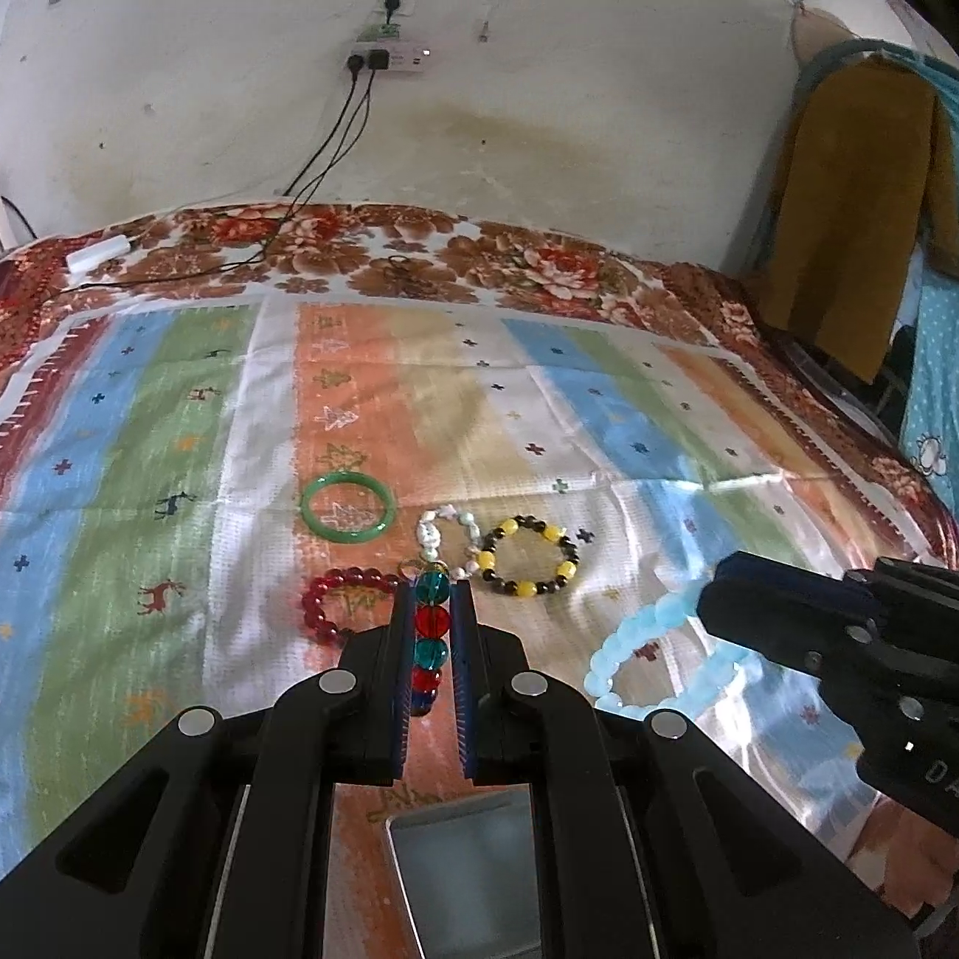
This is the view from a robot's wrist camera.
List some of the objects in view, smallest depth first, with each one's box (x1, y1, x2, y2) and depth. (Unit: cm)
- dark red bead bracelet: [301, 567, 402, 643]; 27.3 cm
- black and yellow bracelet: [476, 515, 579, 598]; 33.7 cm
- white bead bracelet: [416, 504, 481, 579]; 34.8 cm
- white power adapter: [66, 235, 131, 275]; 62.2 cm

